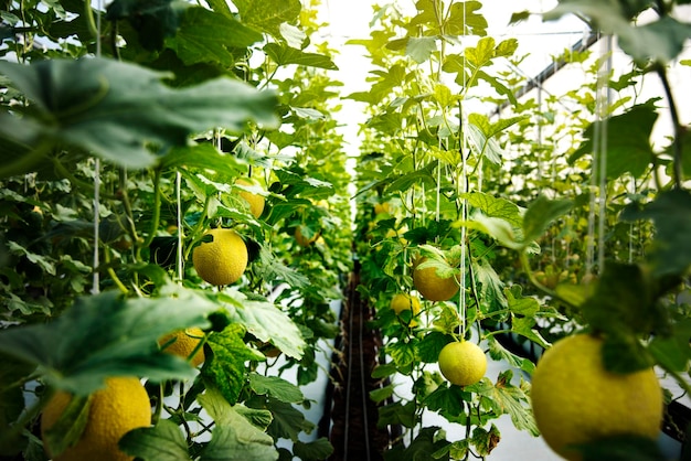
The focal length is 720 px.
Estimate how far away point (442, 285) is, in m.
2.15
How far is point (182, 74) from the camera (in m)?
1.36
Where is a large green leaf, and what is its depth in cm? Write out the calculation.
Location: (211, 38)
Edges: (168, 40), (259, 40)
Apparent span = 259 - 168 = 91 px
Physical span ≈ 17.6 cm
Depth = focal length × physical span / apparent span = 720 × 17.6 / 91 = 139.3 cm
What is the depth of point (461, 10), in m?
2.46
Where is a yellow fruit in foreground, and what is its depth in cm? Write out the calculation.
Location: (221, 257)
Edges: (205, 280), (236, 233)
Apparent span = √((236 - 205)² + (280 - 233)²) = 56 px
Physical span ≈ 14.0 cm
Depth = focal length × physical span / apparent span = 720 × 14.0 / 56 = 180.0 cm
